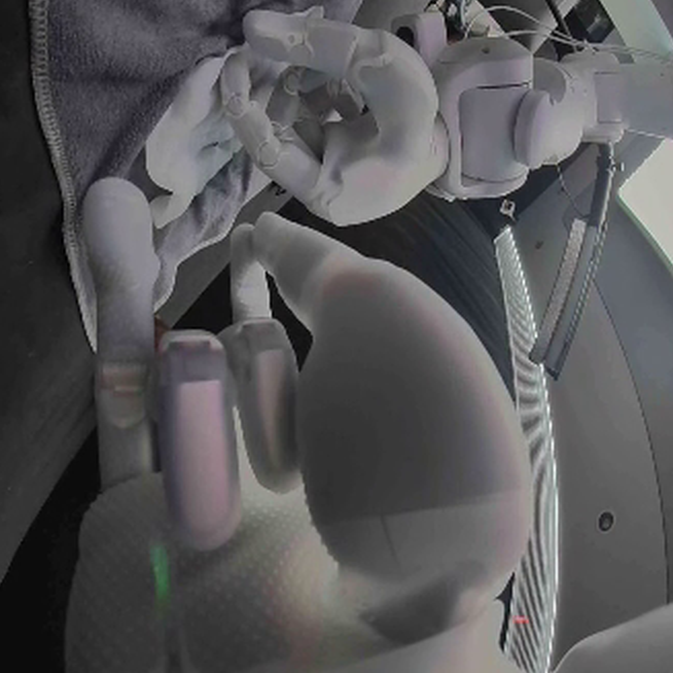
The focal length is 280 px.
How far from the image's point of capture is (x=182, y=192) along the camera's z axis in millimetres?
172

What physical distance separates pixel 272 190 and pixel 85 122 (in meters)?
0.381

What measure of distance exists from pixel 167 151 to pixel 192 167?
0.033 meters

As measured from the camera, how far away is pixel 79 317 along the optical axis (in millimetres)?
143

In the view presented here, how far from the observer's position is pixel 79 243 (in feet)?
0.317

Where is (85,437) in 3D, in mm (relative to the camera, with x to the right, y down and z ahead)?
(-311, 111, 251)

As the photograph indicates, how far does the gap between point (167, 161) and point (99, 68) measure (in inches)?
3.27

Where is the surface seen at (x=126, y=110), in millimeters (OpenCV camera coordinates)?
(-96, -83, 86)

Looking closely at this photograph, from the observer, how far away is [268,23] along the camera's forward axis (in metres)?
0.102

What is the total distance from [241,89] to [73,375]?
9.02 inches

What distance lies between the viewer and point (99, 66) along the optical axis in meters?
0.058

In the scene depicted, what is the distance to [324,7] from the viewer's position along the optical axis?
17.0 centimetres

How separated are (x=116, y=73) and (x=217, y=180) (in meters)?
0.155

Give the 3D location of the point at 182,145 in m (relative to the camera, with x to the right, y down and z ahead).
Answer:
(-0.097, -0.097, 0.141)

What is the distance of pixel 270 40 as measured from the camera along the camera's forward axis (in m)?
0.105

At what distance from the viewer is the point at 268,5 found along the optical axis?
0.115m

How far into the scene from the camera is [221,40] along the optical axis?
0.336 ft

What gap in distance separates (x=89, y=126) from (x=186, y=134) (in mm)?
73
